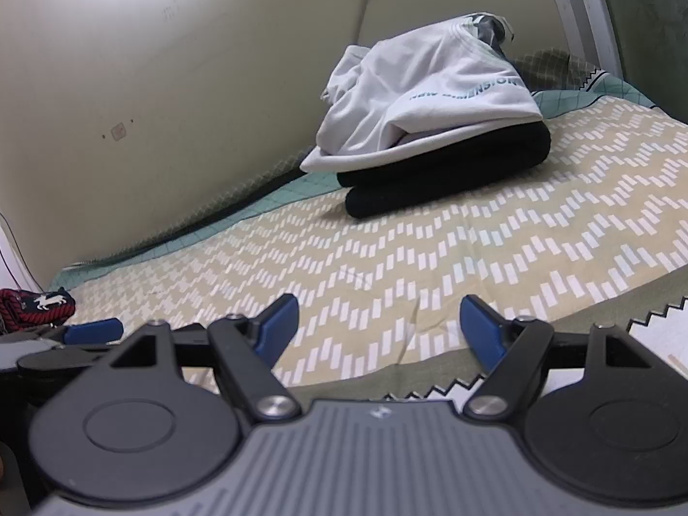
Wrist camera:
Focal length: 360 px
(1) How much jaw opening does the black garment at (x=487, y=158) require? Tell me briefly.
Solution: Approximately 38mm.
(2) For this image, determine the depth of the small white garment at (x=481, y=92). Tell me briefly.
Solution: Roughly 279mm from the viewpoint.
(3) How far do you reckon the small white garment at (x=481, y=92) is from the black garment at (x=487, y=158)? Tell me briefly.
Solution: roughly 55mm
